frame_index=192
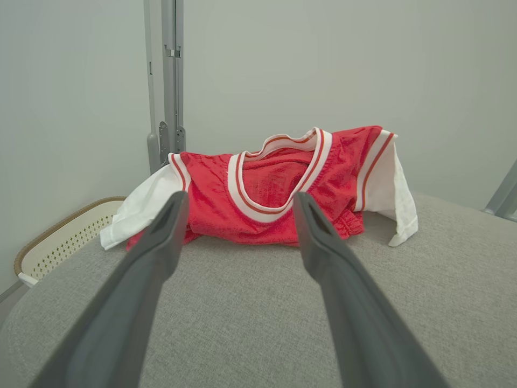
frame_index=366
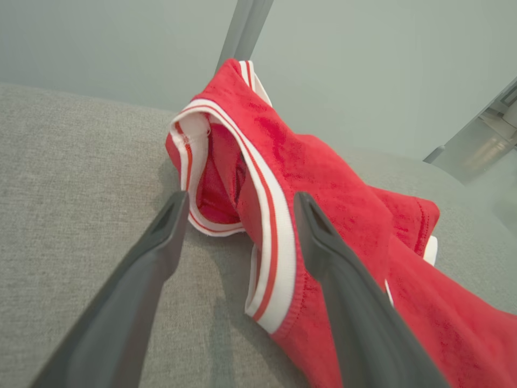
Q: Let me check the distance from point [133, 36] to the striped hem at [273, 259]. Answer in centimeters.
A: 50.3
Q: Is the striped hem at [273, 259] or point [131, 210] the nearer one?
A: striped hem at [273, 259]
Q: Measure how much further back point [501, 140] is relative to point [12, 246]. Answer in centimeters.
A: 303.8
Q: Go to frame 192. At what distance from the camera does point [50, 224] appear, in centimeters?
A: 53.8
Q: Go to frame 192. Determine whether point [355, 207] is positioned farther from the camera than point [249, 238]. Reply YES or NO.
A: YES
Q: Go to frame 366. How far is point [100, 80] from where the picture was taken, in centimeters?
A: 46.8
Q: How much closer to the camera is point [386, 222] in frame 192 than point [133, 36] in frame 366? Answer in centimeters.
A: 9.0
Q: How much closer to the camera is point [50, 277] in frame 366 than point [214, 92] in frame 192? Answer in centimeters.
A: 62.5
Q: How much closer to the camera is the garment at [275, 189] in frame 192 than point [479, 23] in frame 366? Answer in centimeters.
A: 35.7
